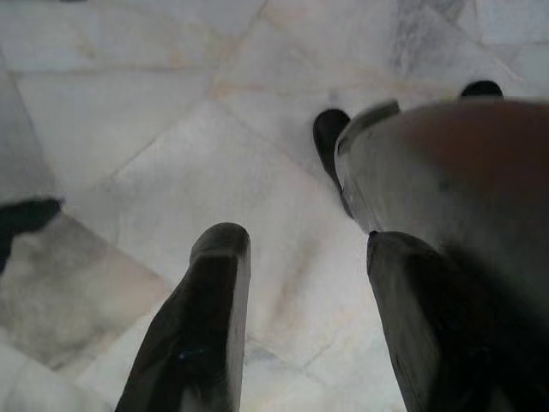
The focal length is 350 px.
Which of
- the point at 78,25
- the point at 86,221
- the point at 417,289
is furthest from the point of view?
the point at 86,221

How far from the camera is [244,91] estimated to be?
0.575m

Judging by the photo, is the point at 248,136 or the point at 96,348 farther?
the point at 96,348

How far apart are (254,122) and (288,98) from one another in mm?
69

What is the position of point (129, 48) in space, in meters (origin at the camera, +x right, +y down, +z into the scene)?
(-0.238, -0.251, 0.556)

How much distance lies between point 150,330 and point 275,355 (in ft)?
2.190

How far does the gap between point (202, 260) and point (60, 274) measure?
2.302ft

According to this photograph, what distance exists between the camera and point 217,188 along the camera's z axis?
1.998 feet

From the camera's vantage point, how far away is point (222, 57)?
56.1 cm

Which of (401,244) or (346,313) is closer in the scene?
(401,244)

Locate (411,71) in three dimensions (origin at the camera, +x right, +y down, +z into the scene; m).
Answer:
(0.217, -0.216, 0.562)

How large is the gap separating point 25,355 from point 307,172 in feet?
2.182

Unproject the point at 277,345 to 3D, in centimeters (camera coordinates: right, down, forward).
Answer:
(0.0, 26.9, 66.9)

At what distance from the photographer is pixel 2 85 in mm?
571

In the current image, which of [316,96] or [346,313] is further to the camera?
[346,313]

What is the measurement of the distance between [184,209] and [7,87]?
1.141ft

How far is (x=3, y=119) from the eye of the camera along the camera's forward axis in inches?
23.12

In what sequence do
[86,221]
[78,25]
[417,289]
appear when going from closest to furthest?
1. [417,289]
2. [78,25]
3. [86,221]

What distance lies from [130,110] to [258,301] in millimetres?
404

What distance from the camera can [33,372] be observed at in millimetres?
702

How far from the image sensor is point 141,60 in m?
0.561

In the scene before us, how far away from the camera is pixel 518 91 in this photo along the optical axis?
56.3 cm

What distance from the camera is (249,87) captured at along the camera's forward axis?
0.573 m
